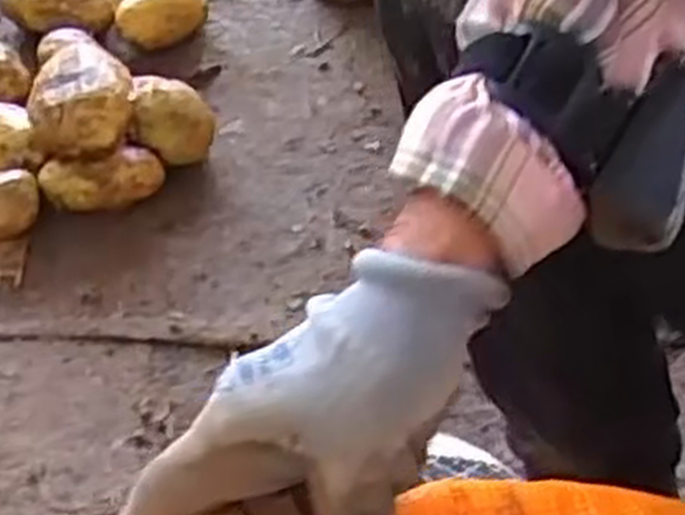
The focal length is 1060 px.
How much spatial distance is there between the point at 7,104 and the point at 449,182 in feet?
1.964

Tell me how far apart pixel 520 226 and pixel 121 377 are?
1.512 ft

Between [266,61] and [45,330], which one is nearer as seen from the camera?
[45,330]

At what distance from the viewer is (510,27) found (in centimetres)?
39.3

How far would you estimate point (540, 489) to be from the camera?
17.81 inches

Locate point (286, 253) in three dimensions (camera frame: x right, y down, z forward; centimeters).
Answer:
(-4.5, -0.4, 85.5)

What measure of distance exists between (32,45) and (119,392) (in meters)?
0.323

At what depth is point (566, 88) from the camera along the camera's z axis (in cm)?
38.3

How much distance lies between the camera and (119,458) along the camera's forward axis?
725 mm

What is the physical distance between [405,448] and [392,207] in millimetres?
534

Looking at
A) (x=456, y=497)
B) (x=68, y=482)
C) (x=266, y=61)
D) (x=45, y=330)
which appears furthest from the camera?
(x=266, y=61)

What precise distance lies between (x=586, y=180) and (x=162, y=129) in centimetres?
51.6

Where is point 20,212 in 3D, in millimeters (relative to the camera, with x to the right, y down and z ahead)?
(-250, -35, 822)

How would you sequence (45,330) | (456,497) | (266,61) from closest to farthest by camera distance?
1. (456,497)
2. (45,330)
3. (266,61)

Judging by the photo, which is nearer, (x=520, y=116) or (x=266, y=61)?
(x=520, y=116)

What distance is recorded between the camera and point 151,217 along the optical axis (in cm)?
84.9

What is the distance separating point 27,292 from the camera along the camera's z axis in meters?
0.806

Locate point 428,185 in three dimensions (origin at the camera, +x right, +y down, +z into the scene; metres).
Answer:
(0.030, -0.025, 0.368)

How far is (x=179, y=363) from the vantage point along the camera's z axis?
777 mm

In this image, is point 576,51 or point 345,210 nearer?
point 576,51

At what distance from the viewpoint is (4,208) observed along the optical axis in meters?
0.820

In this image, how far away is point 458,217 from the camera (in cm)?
36.2

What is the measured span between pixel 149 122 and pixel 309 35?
0.233 meters
